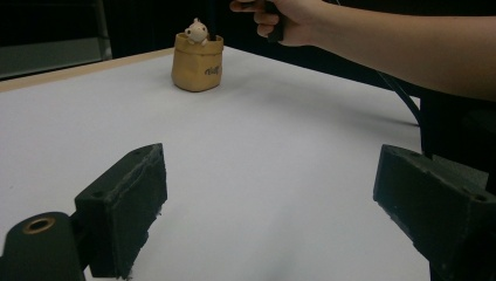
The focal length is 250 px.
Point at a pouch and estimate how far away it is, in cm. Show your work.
Position in the image: (198, 62)
Endpoints: (194, 92), (199, 44)
Size in the image = √((199 - 194)² + (92 - 44)²) = 48 px
Real size ≈ 7.2 cm
Depth = focal length · real size / size in the image = 250 · 7.2 / 48 = 37.5 cm
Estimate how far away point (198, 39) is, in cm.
36.1
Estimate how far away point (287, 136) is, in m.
0.330
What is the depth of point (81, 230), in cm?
6.4
